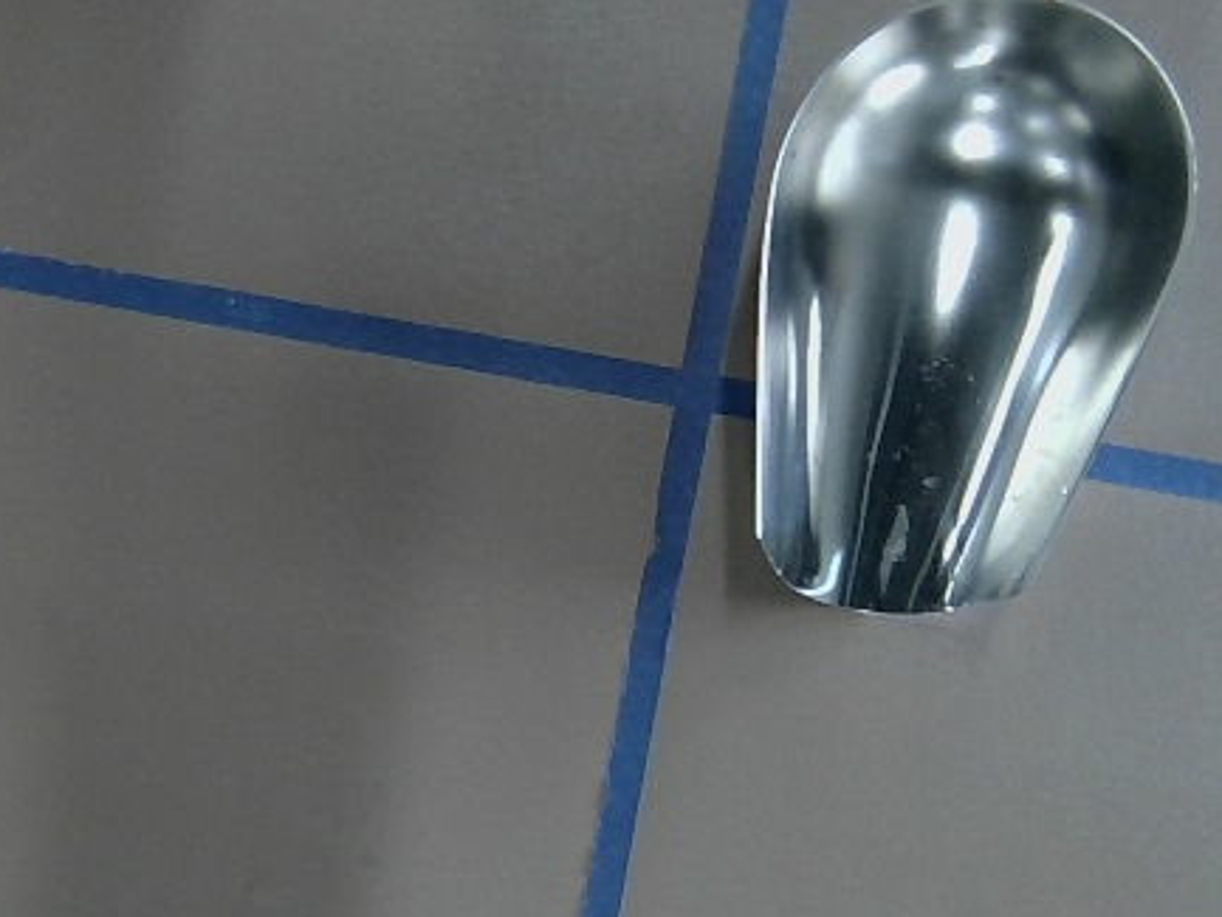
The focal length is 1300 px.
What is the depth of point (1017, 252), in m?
0.308
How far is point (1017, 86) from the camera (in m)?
0.301
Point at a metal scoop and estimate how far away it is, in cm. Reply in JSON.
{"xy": [980, 190], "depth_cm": 30.7}
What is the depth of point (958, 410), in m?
0.317
